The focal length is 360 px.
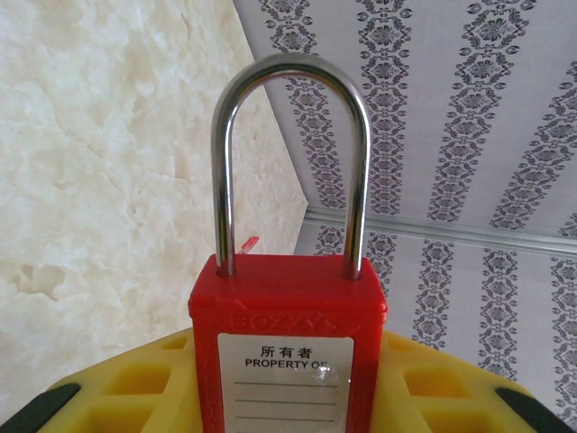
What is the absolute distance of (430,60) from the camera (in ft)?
1.648

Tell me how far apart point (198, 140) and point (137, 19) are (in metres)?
0.154

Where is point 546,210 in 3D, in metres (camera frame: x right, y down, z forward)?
(0.543, -0.018, 0.720)

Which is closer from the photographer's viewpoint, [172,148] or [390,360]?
[390,360]

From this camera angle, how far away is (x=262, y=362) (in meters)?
0.074

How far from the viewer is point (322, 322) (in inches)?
2.77

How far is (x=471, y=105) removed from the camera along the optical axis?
550 mm

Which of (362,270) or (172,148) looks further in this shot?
(172,148)

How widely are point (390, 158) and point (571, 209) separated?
1.216ft

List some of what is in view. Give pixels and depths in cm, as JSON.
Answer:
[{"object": "shackle", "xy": [288, 66], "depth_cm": 6.8}]

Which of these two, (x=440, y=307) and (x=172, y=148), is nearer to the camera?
(x=172, y=148)

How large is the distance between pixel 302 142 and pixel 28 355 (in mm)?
588

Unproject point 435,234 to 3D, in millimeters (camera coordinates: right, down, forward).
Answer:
(381, 38, 877)

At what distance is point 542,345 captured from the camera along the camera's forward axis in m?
0.719

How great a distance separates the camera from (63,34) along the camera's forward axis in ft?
0.896

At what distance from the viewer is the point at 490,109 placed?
1.793 feet

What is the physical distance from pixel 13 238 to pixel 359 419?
28.2 centimetres

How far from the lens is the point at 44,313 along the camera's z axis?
0.947 feet
